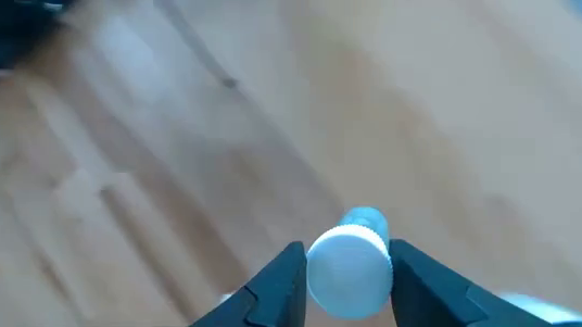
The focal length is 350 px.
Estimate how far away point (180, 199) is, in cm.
38.9
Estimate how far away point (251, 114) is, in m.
0.393
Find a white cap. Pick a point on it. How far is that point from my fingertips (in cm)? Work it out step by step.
Where the fingertips would meet: pixel (350, 256), depth ~ 10.9 cm
White cap: pixel (349, 263), depth ~ 9.9 cm
Forward = object depth - fingertip depth = 9.9 - 10.9 = -1.0 cm
Right of the fingertips ~ -0.1 cm
Down from the fingertips ~ 0.1 cm
Straight-line distance = sqrt(forward**2 + right**2 + down**2) = sqrt((-1.0)**2 + (-0.1)**2 + 0.1**2) = 1.0 cm
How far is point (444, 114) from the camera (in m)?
0.227
